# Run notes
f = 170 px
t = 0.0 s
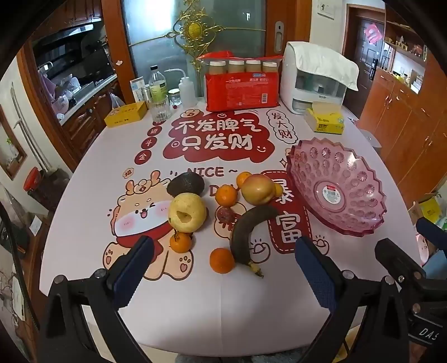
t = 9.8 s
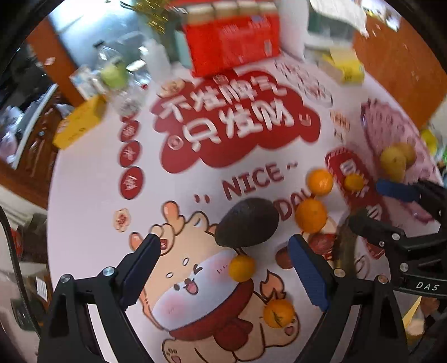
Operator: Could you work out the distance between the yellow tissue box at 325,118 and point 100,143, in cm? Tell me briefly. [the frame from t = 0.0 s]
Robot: They're about 84.6cm apart.
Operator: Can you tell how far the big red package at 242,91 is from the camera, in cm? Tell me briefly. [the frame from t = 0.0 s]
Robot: Somewhere near 53.9cm.
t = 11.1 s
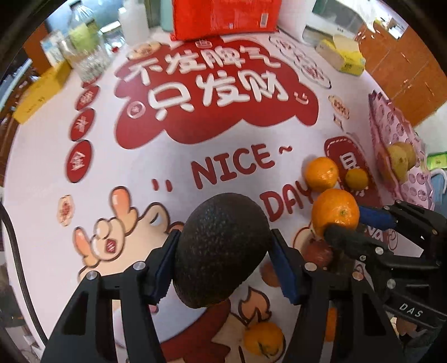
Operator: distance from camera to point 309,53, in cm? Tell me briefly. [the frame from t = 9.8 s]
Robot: 37.0cm, roughly.
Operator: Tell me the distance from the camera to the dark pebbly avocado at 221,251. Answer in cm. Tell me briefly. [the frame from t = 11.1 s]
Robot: Maybe 8.3cm.
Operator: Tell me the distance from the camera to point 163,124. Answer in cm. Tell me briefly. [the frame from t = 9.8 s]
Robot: Estimated at 32.3cm.
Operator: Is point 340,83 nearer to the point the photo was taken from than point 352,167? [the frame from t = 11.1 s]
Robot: Nope
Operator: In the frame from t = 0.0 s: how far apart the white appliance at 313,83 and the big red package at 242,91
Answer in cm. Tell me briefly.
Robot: They're about 26.9cm apart.
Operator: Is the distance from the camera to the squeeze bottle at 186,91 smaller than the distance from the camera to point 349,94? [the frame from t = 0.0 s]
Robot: Yep
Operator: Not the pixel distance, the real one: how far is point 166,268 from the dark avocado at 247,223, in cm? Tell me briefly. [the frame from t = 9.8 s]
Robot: Best guess: 13.2cm.
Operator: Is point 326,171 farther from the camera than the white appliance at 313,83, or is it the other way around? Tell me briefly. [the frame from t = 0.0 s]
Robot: The white appliance at 313,83 is more distant.
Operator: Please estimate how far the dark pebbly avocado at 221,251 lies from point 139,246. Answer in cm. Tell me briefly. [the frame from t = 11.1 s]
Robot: 11.0cm
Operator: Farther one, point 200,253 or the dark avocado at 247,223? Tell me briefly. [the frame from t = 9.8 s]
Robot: That's point 200,253.
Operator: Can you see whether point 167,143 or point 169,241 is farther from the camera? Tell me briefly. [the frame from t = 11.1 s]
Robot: It would be point 167,143.
